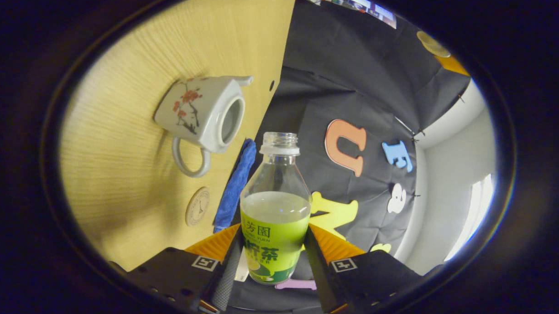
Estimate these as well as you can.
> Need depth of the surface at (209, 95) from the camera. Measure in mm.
Its depth is about 84 millimetres.
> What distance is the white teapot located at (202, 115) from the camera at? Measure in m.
Close to 0.082 metres.
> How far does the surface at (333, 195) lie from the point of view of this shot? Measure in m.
It's roughly 0.680 metres from the lens.
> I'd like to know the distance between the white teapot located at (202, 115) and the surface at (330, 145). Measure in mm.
The distance is about 745 millimetres.
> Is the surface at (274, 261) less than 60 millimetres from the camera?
No.
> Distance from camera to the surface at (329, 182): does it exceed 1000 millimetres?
No.
